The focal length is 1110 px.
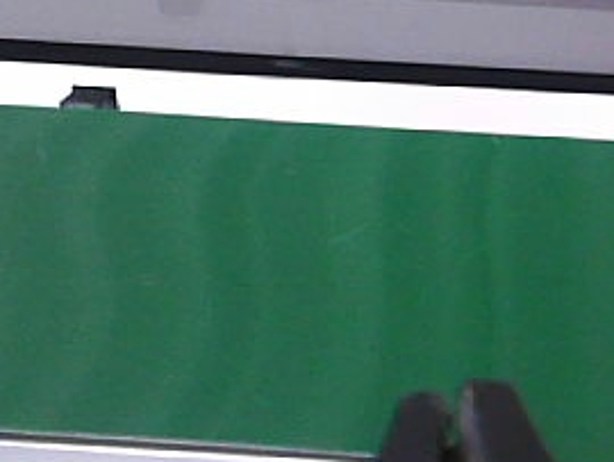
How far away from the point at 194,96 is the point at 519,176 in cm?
24.4

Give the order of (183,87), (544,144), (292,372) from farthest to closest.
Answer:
(183,87) > (544,144) > (292,372)

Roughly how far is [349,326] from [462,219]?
5.6cm

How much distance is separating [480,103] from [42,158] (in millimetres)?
234

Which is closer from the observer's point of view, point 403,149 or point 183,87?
point 403,149

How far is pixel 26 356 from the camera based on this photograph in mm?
280

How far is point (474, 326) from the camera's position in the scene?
0.908 ft

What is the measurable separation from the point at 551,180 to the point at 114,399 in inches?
5.67

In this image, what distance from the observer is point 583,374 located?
0.259 metres

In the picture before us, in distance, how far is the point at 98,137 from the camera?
0.368 m

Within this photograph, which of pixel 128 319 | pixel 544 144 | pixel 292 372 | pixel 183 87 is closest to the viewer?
pixel 292 372

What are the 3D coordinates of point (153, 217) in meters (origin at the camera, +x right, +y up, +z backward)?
(-0.043, 0.004, -0.328)

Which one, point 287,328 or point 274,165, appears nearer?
point 287,328

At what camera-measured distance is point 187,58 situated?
0.574 meters

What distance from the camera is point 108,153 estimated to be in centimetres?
36.0

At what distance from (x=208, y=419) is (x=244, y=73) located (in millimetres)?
336

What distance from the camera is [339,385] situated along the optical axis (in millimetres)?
263

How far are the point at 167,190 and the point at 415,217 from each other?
75 millimetres

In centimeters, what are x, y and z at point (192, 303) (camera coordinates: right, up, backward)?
(-2.9, -1.8, -29.3)

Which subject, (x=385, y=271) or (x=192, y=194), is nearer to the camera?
(x=385, y=271)

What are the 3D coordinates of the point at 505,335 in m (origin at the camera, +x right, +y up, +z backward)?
(0.049, -0.026, -0.273)

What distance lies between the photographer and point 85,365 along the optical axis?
27.6 cm

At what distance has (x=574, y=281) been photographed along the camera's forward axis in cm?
29.0
